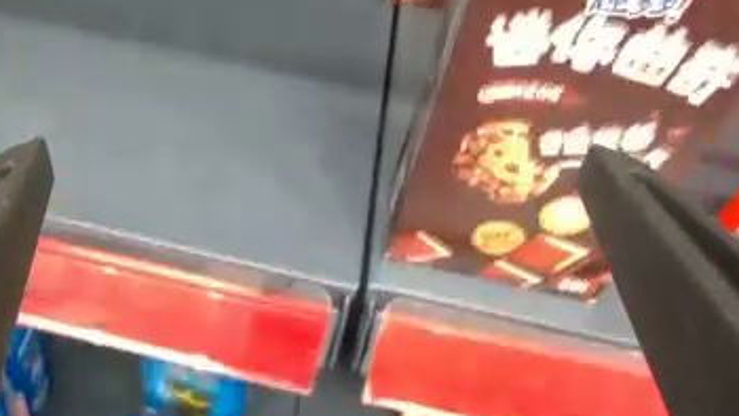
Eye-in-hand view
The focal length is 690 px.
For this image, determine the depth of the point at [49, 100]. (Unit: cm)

About 33 centimetres.

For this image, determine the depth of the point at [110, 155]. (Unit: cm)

About 31 centimetres.

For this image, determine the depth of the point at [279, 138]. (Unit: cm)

About 34 centimetres.

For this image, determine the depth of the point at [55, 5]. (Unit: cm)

About 38 centimetres.

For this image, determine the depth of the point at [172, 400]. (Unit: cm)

About 63 centimetres.

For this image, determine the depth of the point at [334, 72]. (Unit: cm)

About 39 centimetres.

